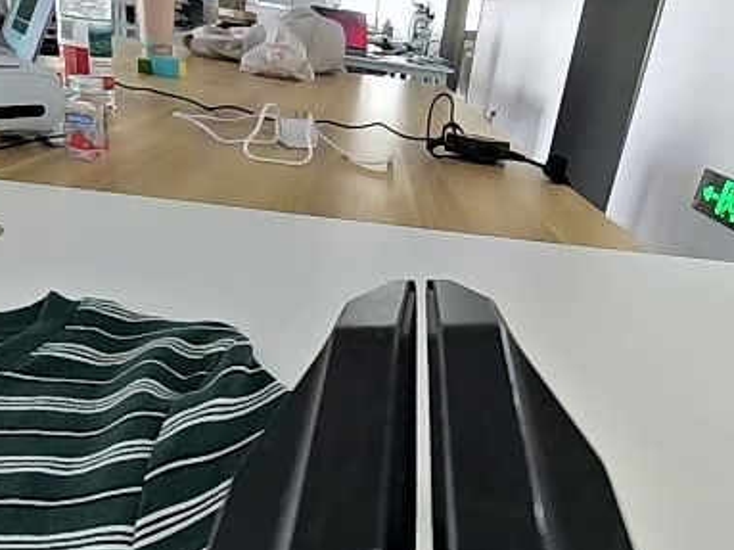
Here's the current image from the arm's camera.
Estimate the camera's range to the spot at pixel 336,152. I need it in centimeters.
77.0

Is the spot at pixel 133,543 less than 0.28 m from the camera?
Yes

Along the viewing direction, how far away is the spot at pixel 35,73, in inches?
24.1

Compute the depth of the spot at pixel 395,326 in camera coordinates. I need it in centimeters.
7.6

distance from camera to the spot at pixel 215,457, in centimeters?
23.2

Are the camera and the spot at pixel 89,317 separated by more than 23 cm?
Yes

